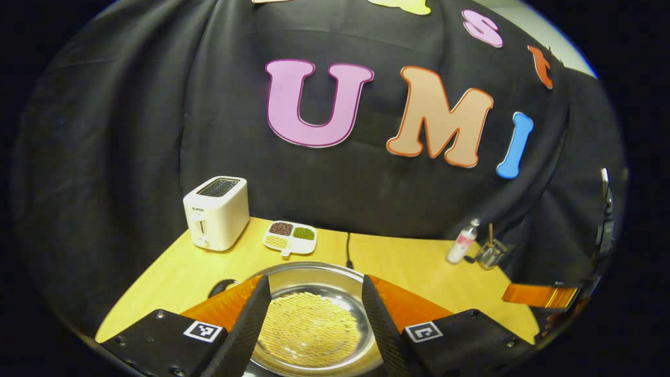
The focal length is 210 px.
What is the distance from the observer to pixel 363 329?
0.961 feet

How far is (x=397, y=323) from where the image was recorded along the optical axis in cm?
7.8

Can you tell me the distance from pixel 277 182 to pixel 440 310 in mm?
604

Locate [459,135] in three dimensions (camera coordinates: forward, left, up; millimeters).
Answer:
(552, -394, 185)

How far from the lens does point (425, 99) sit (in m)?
0.510

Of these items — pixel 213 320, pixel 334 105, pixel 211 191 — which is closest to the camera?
pixel 213 320

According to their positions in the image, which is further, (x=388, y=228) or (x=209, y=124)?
(x=388, y=228)

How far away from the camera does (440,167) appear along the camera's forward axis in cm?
60.6

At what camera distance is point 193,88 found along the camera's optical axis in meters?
0.484

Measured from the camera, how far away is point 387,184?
63.4cm

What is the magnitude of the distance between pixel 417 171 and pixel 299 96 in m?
0.430

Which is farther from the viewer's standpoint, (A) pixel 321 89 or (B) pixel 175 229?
(B) pixel 175 229

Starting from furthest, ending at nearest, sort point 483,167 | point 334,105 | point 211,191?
1. point 483,167
2. point 334,105
3. point 211,191

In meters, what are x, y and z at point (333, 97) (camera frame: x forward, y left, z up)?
(0.525, 0.001, 0.285)

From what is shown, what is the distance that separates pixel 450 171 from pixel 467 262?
0.389 metres

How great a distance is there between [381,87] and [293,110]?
0.854 feet

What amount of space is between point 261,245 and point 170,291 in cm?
29.6

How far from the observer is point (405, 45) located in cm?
44.9

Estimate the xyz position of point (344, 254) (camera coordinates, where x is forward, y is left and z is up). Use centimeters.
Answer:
(57.8, -2.9, -21.9)

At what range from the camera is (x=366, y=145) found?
1.907 feet

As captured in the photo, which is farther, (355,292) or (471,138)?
(471,138)

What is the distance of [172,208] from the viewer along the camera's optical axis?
1.824ft

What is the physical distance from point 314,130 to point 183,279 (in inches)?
21.64
